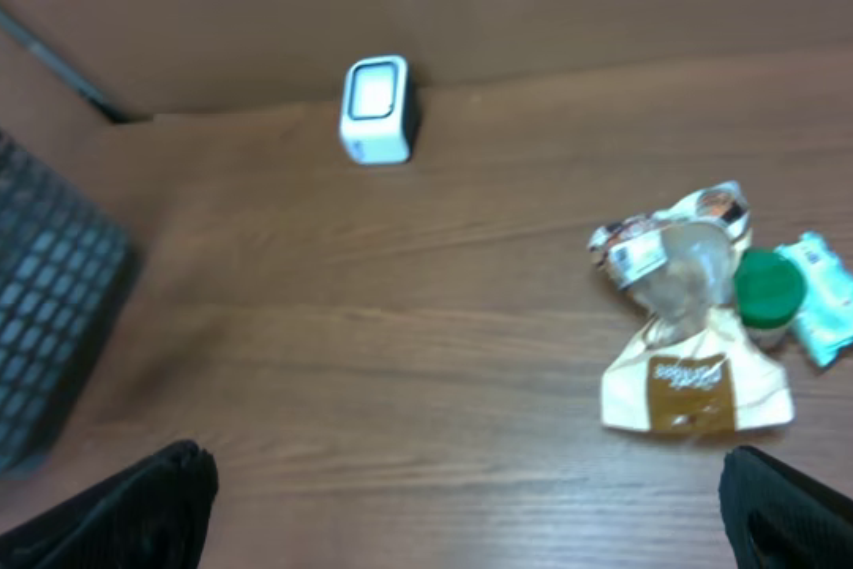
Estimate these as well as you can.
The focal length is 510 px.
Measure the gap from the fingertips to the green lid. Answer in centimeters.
Roughly 41.1 centimeters.
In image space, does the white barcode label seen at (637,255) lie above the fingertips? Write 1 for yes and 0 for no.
1.
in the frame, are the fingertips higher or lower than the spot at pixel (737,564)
Higher.
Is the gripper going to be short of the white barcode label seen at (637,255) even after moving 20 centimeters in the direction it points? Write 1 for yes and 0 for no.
1
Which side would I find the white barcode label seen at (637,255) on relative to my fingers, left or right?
Right.
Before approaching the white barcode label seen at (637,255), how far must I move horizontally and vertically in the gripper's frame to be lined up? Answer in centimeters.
Right by 14.4 centimeters and down by 10.1 centimeters.
